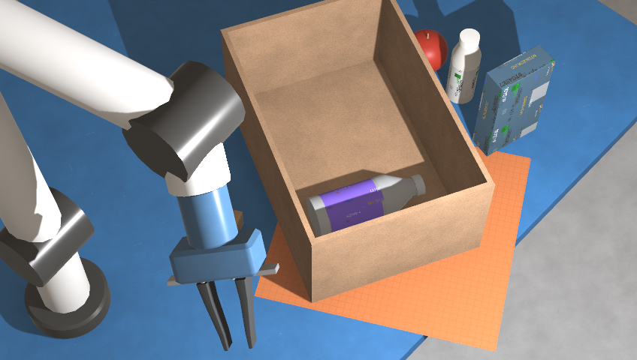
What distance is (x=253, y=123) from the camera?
1617mm

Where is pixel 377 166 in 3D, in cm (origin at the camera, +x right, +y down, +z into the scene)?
(8.9, -2.1, 172.3)

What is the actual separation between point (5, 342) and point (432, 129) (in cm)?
67.8

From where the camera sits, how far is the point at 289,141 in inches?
68.76

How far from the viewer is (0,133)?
1.244 metres

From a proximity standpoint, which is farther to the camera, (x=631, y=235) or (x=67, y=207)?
(x=631, y=235)

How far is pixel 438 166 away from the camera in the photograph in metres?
1.700

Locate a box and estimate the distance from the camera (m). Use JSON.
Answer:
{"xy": [512, 100], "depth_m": 1.636}

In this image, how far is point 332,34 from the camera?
5.712ft

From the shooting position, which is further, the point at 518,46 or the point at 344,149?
the point at 518,46

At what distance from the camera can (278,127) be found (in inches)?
69.29

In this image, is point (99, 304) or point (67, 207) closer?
point (67, 207)

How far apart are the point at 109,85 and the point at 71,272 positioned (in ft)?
1.426

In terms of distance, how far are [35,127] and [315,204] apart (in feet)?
1.550

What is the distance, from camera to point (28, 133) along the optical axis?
1.757 metres

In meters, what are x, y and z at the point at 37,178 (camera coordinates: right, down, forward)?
(-0.330, -0.001, 1.335)

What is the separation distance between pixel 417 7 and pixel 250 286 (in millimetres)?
806

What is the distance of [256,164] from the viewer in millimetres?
1710
